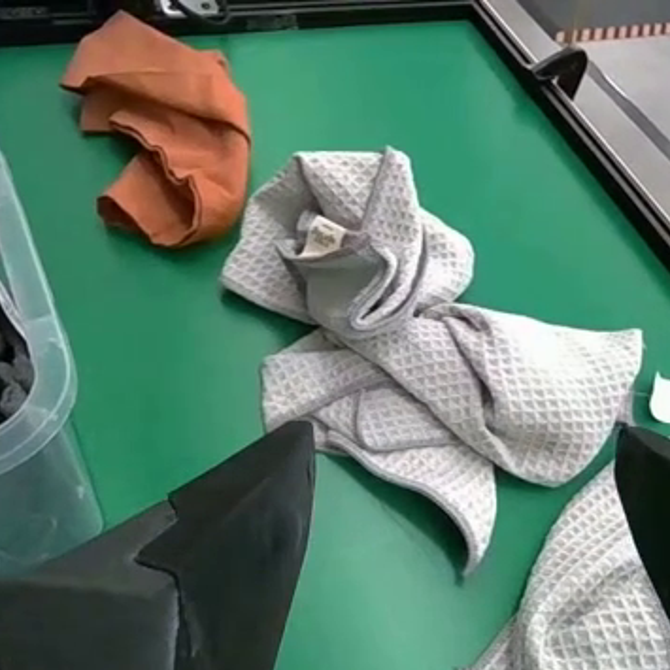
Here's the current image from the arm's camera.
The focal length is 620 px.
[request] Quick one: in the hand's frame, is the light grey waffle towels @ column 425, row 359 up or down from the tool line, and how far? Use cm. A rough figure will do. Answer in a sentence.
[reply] The gripper's vertical error to the light grey waffle towels @ column 425, row 359, expressed in its own frame, is 9 cm down.
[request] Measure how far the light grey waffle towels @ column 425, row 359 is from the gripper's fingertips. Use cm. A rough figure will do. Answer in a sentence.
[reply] The gap from the gripper tips to the light grey waffle towels @ column 425, row 359 is around 27 cm.
